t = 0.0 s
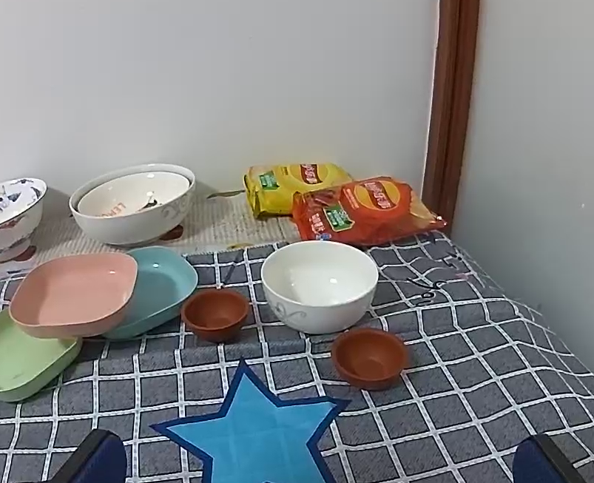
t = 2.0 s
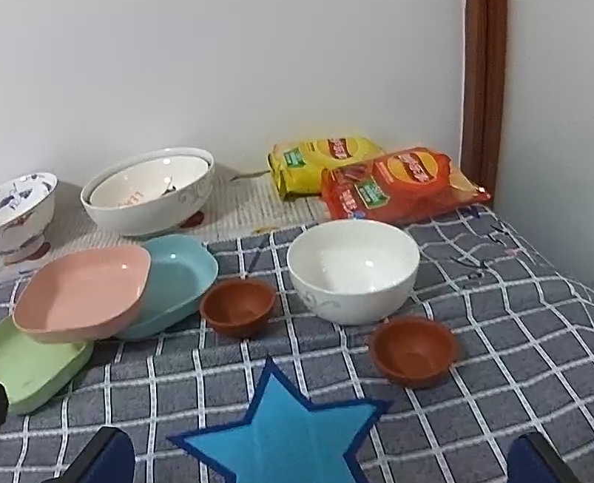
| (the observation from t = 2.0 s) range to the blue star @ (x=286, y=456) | 30 centimetres |
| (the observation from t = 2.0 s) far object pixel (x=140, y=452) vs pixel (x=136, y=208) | pixel (x=136, y=208) |
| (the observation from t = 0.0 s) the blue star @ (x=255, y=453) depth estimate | 34 centimetres |
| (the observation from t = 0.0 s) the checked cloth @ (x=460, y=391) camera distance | 39 centimetres |
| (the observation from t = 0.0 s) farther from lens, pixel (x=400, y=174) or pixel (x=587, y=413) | pixel (x=400, y=174) |
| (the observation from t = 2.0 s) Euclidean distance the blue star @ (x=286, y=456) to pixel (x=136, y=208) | 36 centimetres |
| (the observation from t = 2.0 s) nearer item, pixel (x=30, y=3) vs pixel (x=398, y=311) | pixel (x=398, y=311) |
